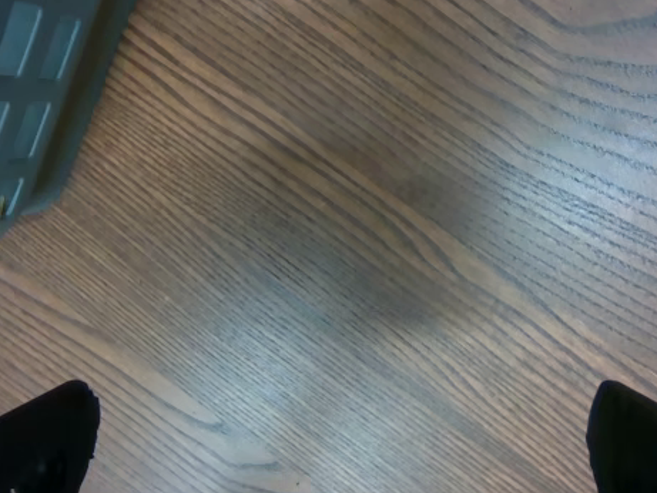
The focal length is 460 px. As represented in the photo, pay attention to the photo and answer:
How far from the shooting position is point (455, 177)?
0.715 ft

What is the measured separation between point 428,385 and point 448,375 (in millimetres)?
12

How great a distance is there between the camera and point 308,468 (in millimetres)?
265

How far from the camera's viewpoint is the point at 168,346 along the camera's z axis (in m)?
0.27

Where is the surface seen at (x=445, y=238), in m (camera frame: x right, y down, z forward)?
(0.057, -0.004, 0.224)

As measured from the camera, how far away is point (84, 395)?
0.09m

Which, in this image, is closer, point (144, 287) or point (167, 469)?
point (144, 287)

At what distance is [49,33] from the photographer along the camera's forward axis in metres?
0.18

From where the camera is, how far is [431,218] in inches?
8.82

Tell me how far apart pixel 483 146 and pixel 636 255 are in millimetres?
86

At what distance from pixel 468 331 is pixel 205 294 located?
0.461 feet

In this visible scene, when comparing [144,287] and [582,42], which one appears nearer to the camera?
[582,42]

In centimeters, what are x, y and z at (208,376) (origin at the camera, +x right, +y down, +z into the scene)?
(-6.8, 7.5, 26.6)

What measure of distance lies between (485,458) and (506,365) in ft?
0.18

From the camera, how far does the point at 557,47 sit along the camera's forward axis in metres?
0.20

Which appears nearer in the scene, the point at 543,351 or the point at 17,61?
the point at 17,61

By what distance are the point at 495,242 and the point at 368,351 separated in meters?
0.09

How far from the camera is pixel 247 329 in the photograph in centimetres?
25.5

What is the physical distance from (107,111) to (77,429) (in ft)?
0.66

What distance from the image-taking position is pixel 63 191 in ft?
0.85

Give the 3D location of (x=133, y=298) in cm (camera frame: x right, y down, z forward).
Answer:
(-11.1, 3.0, 26.6)

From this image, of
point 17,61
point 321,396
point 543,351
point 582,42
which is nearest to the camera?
point 17,61

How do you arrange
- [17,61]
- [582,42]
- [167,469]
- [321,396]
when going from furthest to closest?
[167,469]
[321,396]
[582,42]
[17,61]
